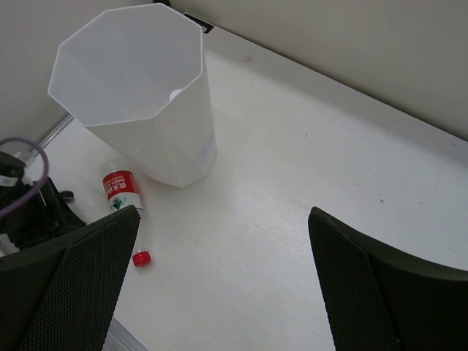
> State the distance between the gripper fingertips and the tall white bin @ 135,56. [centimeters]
approx. 43.8 cm
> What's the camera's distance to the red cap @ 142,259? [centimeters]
approx. 52.9 cm
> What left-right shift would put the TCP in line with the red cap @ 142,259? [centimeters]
left by 16.5 cm
